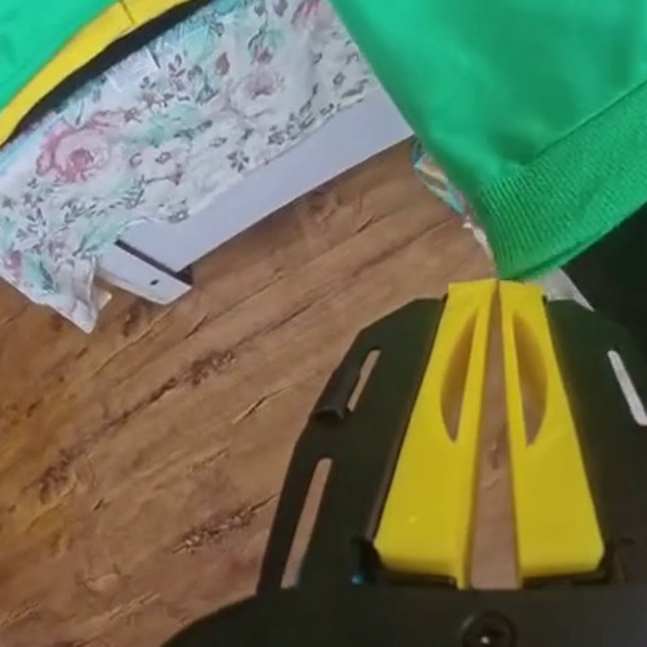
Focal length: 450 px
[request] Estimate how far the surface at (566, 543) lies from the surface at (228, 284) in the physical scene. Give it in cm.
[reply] about 95.2cm
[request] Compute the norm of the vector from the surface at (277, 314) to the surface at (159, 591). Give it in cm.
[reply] about 66.1cm
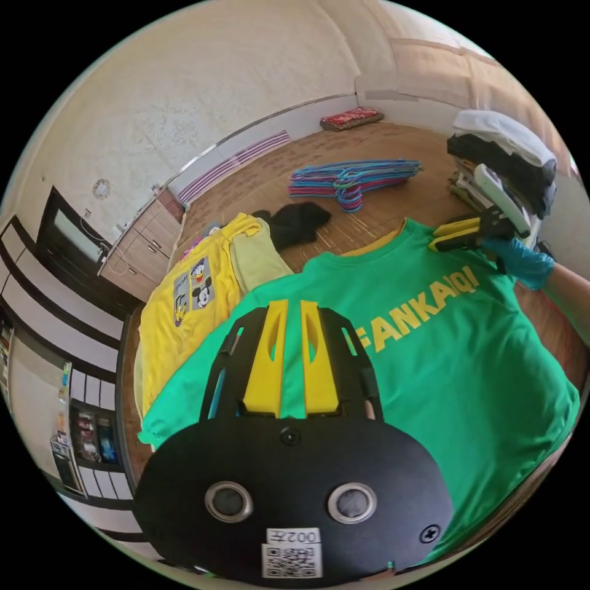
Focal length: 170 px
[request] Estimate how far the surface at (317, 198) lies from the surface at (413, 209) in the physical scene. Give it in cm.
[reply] about 35.2cm
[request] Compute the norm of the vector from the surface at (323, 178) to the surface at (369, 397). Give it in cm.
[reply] about 65.2cm
